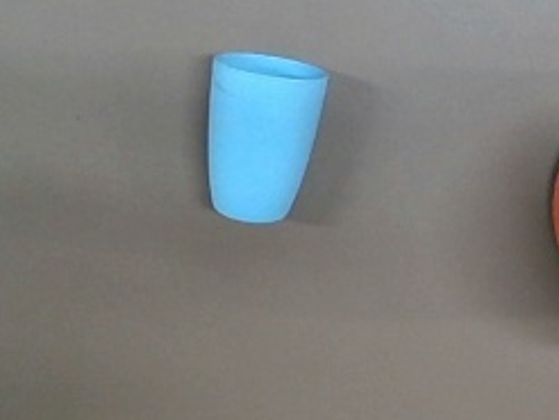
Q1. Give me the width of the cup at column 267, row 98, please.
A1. 6.9 cm wide.

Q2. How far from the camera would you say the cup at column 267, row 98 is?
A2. About 57.4 cm.

